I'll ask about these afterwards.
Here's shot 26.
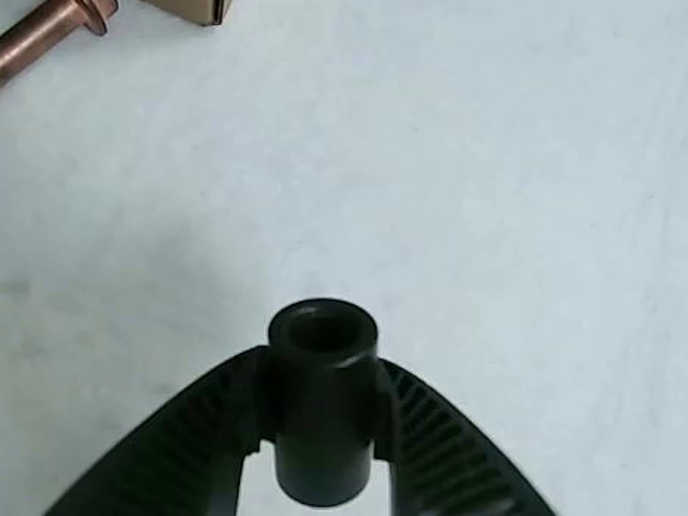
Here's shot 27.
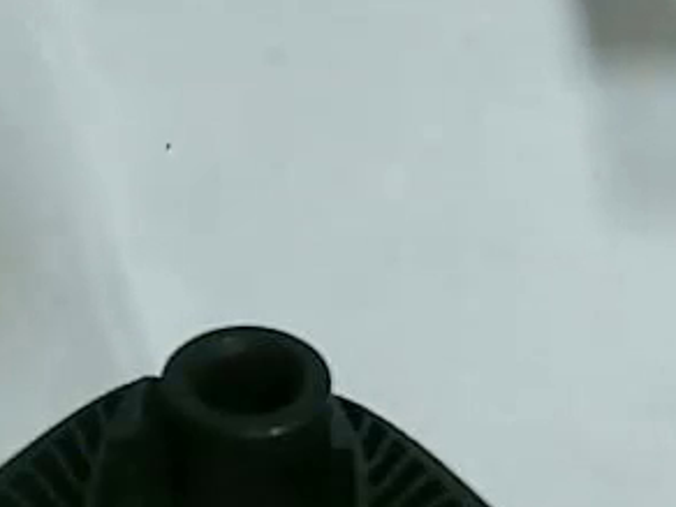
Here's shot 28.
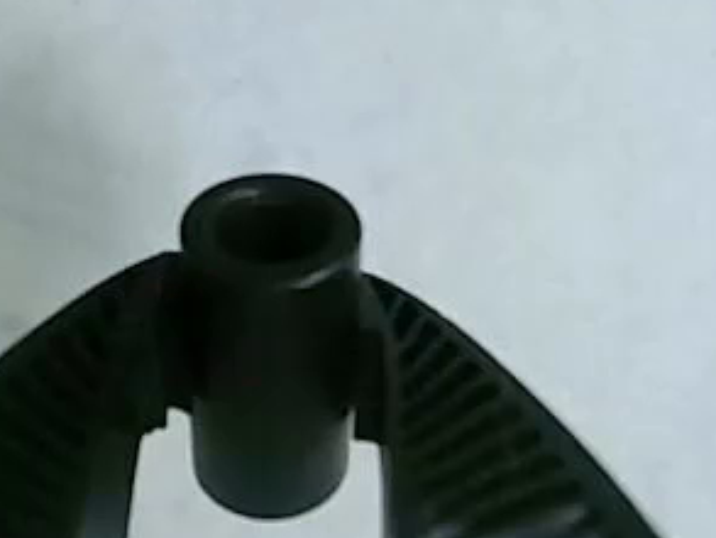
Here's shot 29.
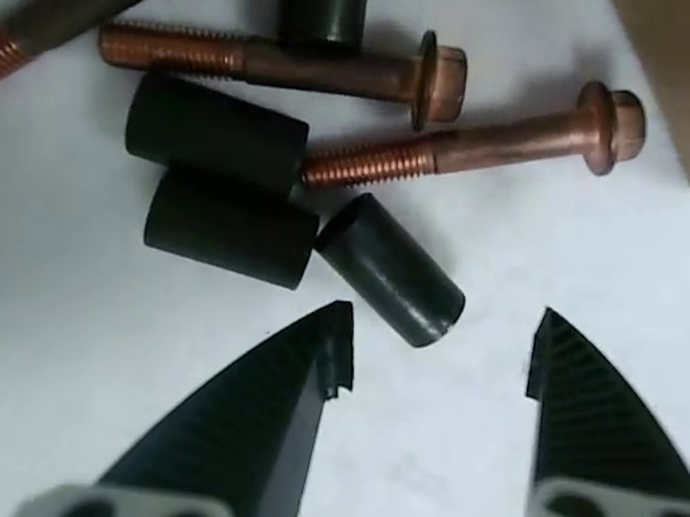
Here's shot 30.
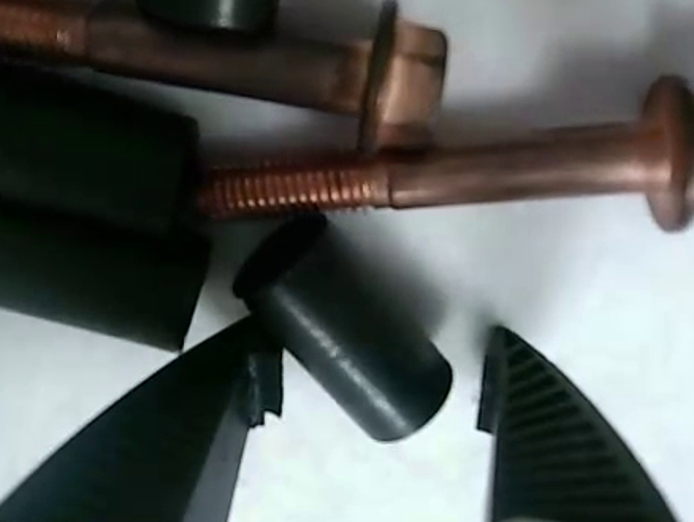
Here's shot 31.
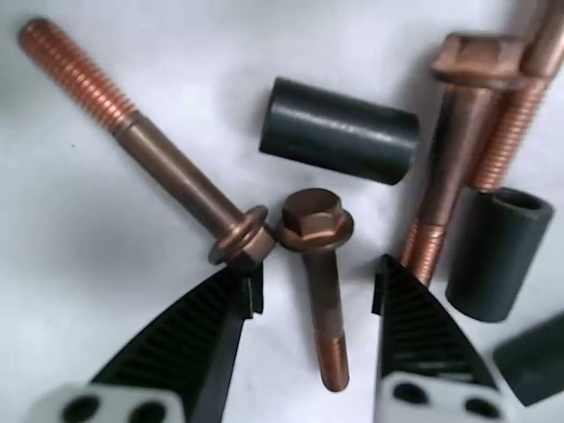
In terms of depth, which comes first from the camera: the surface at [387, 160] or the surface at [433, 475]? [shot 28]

the surface at [433, 475]

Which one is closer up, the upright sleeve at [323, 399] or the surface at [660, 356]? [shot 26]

the upright sleeve at [323, 399]

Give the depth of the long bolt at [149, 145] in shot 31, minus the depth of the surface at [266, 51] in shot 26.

-11.4 cm

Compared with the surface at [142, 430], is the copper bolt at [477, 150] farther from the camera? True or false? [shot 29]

false

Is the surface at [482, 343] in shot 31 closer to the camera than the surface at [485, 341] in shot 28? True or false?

true

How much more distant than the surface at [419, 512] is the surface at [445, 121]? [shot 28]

10.7 cm

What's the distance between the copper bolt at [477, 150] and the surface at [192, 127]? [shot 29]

6.0 cm

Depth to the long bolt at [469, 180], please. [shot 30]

9.7 cm

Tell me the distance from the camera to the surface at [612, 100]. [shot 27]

21.9 cm

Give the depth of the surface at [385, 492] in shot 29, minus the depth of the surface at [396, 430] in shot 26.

6.1 cm

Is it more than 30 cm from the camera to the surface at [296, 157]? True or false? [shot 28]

false

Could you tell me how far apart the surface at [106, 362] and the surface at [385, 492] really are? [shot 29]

8.1 cm

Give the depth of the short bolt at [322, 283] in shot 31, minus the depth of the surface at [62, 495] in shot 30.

2.6 cm

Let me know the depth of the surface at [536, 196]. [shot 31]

11.3 cm

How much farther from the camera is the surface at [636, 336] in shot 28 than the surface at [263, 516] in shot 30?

6.2 cm

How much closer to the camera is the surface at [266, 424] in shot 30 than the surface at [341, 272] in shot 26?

6.4 cm

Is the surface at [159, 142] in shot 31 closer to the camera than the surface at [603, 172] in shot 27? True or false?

true

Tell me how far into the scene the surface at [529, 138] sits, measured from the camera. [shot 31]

10.6 cm

